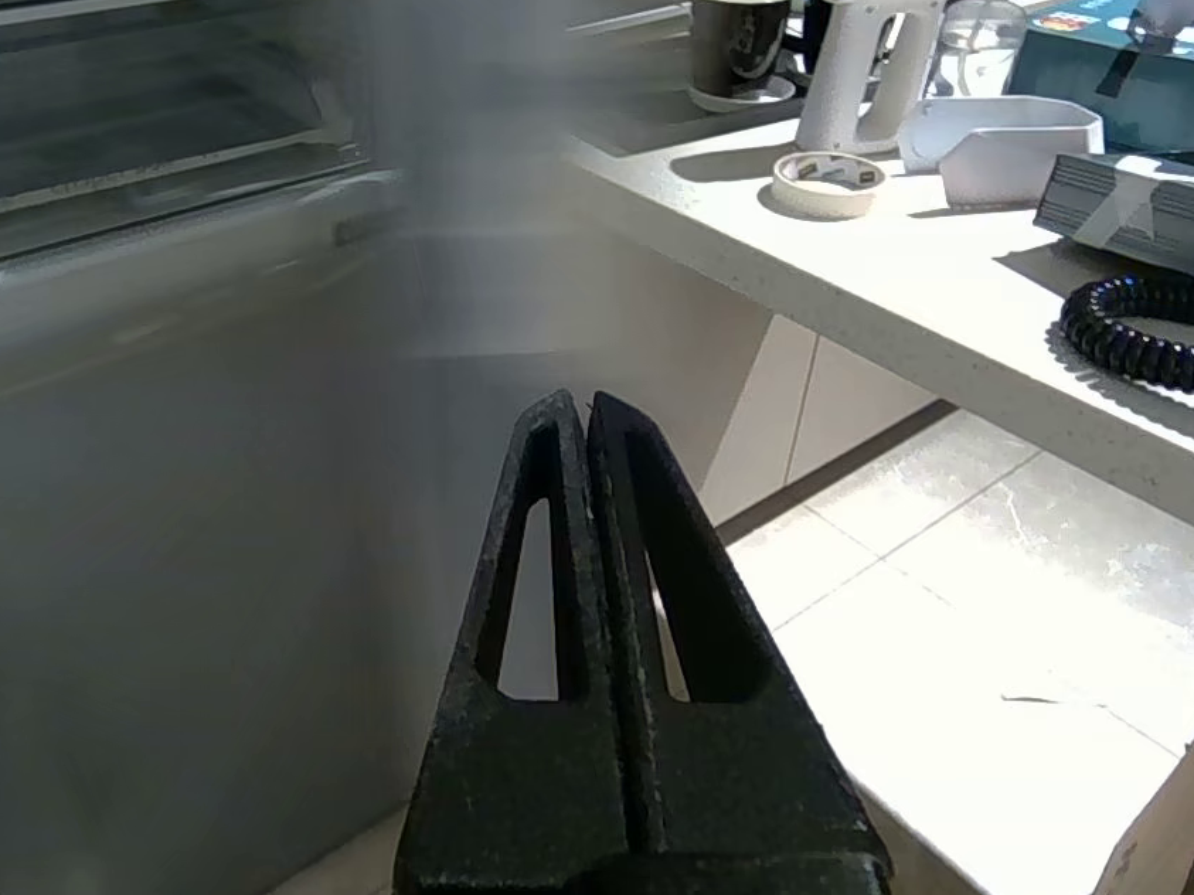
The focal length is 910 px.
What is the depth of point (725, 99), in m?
0.800
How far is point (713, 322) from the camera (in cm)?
114.9
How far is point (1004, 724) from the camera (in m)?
1.266
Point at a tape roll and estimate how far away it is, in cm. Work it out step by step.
Location: (827, 183)
Edges: (768, 185), (880, 185)
Apparent span = 880 - 768 = 112 px
Actual span ≈ 8.7 cm
Depth = focal length · actual span / apparent span = 910 · 8.7 / 112 = 70.7 cm
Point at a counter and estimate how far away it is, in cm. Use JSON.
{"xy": [870, 281], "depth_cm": 56.7}
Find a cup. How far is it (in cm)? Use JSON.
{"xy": [742, 34], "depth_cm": 76.7}
